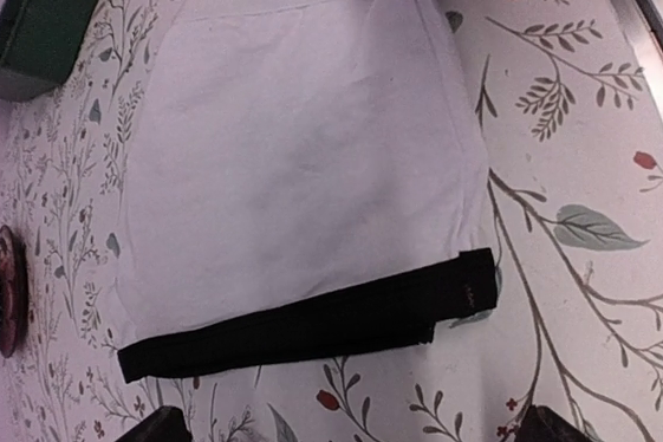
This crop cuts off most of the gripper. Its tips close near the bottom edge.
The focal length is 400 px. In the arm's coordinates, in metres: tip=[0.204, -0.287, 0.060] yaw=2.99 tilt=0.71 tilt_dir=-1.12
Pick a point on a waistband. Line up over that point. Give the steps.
Waistband: at (309, 324)
Spot straight below the gripper: (421, 383)
Gap right in the image ≈ -0.041 m
Gap up in the image ≈ 0.023 m
Image right, in the arm's axes = (cos(yaw), sin(yaw)) = (cos(2.99), sin(2.99)) = (-0.989, 0.151)
Image up, in the arm's axes = (-sin(yaw), cos(yaw)) = (-0.151, -0.989)
Move = gap right · image right + gap up · image up = -0.041 · (-0.989, 0.151) + 0.023 · (-0.151, -0.989) = (0.037, -0.029) m
New position = tip + move = (0.204, -0.287) + (0.037, -0.029) = (0.241, -0.316) m
Length of the move = √(0.037² + (-0.029)²) = 0.047 m
Already lined up (within 0.02 m)? 0.047 ≥ 0.02, so no
